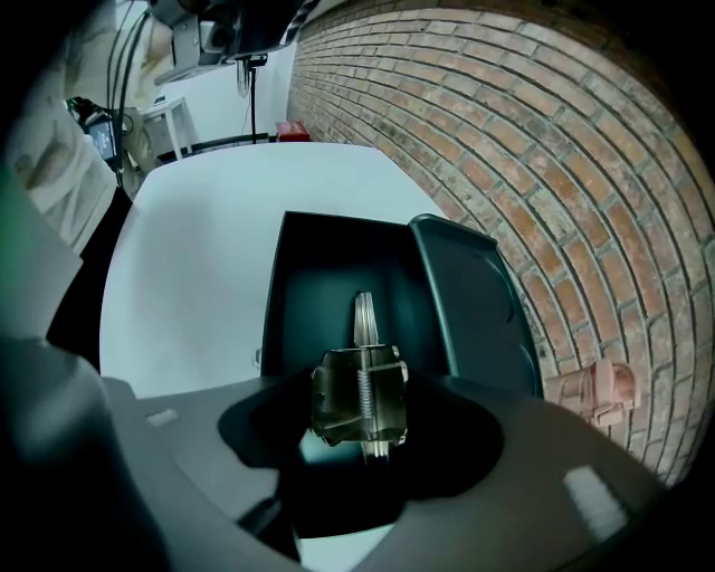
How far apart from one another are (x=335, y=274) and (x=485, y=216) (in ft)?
1.35

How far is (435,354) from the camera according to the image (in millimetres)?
121

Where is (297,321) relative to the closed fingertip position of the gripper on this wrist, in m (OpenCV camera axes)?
(-0.051, -0.019, 0.053)

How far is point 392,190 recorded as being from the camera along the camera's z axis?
0.34 metres

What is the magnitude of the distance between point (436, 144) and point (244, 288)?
583 millimetres

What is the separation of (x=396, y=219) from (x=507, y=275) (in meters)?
0.20

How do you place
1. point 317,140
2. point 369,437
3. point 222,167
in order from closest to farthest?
point 369,437
point 222,167
point 317,140

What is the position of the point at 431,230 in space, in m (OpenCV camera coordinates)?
(0.078, -0.058, 0.164)

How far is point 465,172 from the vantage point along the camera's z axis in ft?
1.14

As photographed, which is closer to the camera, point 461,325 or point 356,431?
point 356,431

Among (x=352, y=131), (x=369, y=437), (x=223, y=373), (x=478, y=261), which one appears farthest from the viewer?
(x=352, y=131)

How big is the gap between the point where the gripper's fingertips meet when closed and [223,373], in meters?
0.12

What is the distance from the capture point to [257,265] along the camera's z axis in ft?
0.58

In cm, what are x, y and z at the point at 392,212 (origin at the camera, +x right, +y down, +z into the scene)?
(6.6, -13.5, 29.5)

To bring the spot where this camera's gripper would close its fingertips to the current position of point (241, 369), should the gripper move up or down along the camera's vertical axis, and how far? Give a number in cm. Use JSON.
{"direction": "down", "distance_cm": 2.3}

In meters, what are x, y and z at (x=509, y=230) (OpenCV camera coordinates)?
(0.355, -0.129, 0.305)

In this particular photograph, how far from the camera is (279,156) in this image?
0.29 m

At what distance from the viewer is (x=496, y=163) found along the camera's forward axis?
0.28 meters

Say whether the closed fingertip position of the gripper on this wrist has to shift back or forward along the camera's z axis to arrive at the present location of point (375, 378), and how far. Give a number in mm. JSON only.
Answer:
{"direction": "back", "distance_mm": 21}

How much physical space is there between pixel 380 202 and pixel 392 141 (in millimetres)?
432

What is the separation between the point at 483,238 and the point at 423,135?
45.9cm

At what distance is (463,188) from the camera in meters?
0.37

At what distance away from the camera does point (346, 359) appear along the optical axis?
9.3 cm

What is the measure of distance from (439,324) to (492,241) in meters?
0.15

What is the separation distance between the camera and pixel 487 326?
0.436 ft

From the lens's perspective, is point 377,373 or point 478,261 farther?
point 478,261

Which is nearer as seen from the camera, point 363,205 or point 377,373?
point 377,373
